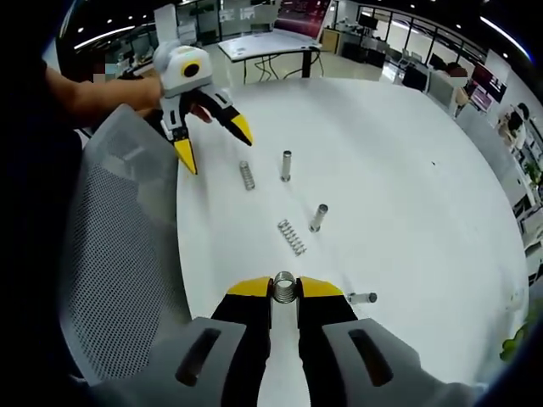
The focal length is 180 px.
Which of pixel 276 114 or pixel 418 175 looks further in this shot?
pixel 276 114

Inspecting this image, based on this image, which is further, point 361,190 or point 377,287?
point 361,190

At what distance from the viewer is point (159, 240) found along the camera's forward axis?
241 mm

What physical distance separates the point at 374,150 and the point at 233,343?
0.402 meters

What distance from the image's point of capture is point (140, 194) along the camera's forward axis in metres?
0.239

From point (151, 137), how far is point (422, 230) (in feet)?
1.784

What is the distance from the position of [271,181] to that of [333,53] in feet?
18.542

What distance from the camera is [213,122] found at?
1.272 feet

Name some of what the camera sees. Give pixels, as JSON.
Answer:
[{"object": "grey mesh chair", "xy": [119, 253]}]

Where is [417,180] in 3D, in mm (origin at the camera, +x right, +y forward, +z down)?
(297, 302, -45)

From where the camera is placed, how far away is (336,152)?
33.1cm

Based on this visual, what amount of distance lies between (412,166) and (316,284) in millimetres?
386

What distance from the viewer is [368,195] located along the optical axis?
27.9 cm

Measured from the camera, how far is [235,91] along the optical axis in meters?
0.483

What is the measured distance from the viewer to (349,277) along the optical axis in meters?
0.211

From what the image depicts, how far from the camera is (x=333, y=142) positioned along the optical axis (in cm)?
34.7

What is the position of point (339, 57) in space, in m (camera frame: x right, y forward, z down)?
(1.697, 3.604, -3.994)

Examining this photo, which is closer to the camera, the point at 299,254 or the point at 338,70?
the point at 299,254
